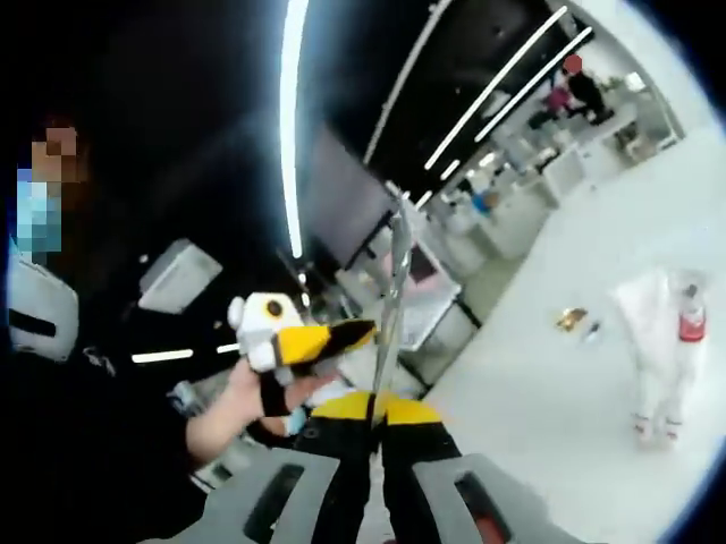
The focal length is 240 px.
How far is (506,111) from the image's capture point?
307.3 cm

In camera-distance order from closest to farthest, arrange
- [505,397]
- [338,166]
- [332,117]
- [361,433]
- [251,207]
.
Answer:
[361,433] → [505,397] → [338,166] → [332,117] → [251,207]

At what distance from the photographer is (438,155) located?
168.81 inches

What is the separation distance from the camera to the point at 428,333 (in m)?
0.665

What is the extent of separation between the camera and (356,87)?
211.7 centimetres

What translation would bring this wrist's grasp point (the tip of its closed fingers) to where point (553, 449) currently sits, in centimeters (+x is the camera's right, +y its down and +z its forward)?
(22.5, 16.9, 7.2)

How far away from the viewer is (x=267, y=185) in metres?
2.506

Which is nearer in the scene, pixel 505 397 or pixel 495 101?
pixel 505 397

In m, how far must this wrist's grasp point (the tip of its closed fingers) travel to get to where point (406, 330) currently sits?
0.683

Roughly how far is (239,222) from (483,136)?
4409mm

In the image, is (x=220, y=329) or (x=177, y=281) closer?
(x=177, y=281)

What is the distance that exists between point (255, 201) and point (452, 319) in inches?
102.54

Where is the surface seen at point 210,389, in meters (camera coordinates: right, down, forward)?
(-2.887, 1.824, 3.112)

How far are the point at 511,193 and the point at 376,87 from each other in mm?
2093

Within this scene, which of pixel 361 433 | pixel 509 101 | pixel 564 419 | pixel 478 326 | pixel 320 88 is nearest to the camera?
pixel 361 433

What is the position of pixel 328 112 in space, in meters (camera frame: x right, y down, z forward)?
(-0.581, -2.003, 2.256)

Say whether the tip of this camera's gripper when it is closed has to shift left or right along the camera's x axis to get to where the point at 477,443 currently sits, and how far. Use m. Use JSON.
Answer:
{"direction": "right", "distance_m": 0.161}

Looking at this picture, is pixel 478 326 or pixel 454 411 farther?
pixel 478 326

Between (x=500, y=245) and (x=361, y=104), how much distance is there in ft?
8.378

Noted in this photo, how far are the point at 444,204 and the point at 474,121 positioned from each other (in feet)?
6.099

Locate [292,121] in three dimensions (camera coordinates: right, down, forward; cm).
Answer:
(-72.5, -136.7, 160.0)

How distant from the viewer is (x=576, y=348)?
0.308 meters

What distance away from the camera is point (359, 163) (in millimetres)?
588

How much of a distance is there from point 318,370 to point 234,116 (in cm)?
234.7

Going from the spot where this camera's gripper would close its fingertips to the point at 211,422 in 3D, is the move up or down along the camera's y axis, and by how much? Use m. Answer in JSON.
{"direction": "down", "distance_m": 0.133}

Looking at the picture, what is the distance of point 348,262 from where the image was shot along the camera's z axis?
3.303 feet

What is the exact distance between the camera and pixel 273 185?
8.514 feet
